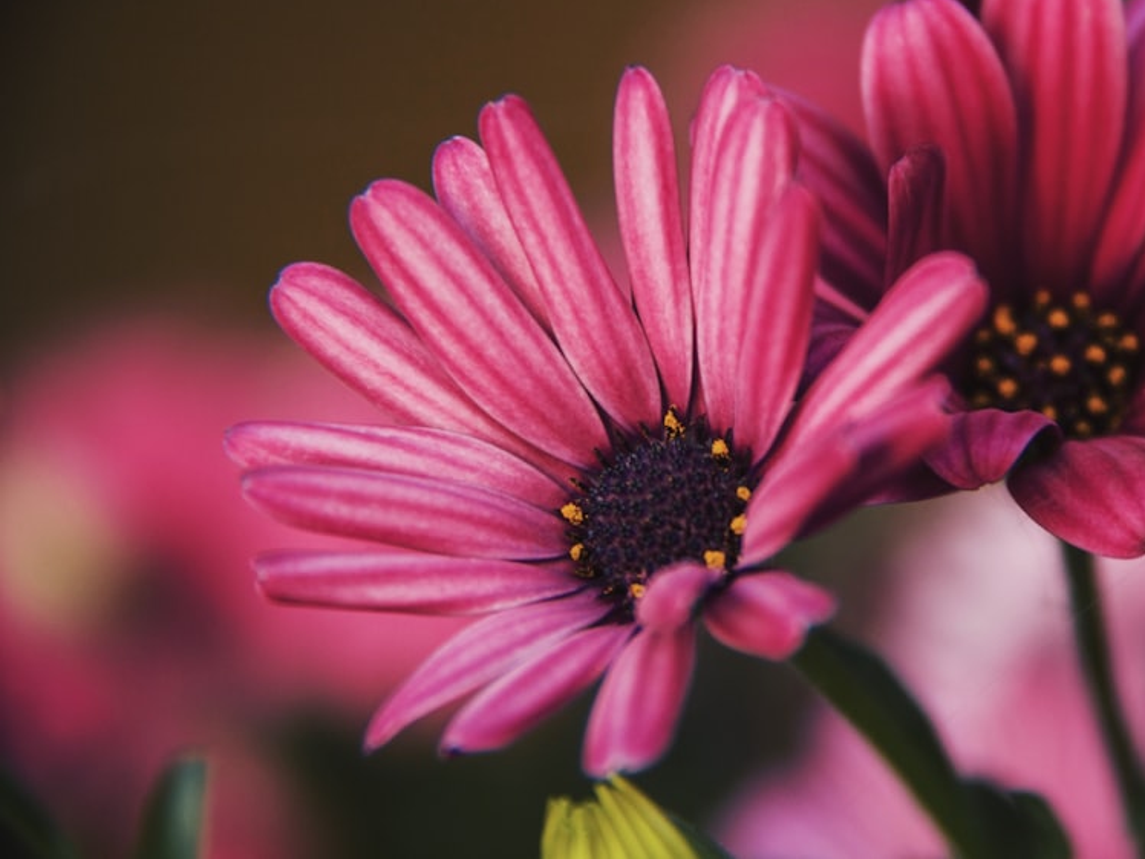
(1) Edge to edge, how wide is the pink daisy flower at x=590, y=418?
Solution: approximately 1.8 in
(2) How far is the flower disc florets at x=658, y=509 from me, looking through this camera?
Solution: approximately 6.8 in
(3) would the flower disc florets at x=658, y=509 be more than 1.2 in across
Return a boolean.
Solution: false
